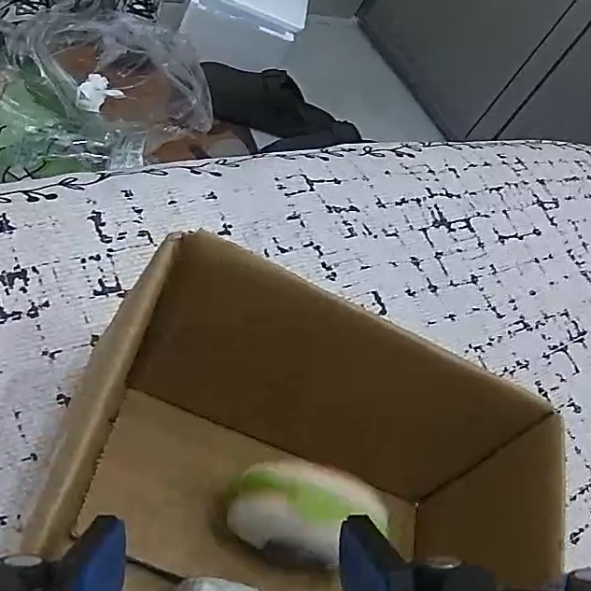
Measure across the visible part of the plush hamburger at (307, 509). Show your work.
True span ≈ 3.7 cm
Endpoints: (296, 560), (318, 465)
Apparent span = √((318 − 296)² + (560 − 465)²) = 98 px
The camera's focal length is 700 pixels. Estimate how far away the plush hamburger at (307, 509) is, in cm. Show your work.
Distance from the camera = focal length × true span / apparent span = 700 × 3.7 / 98 = 26.4 cm
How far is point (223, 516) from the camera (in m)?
0.266
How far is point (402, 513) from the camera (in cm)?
29.3
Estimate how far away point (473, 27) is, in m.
1.245
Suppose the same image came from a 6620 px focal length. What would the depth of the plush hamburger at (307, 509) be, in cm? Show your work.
Distance from the camera = focal length × true span / apparent span = 6620 × 3.7 / 98 = 249.9 cm
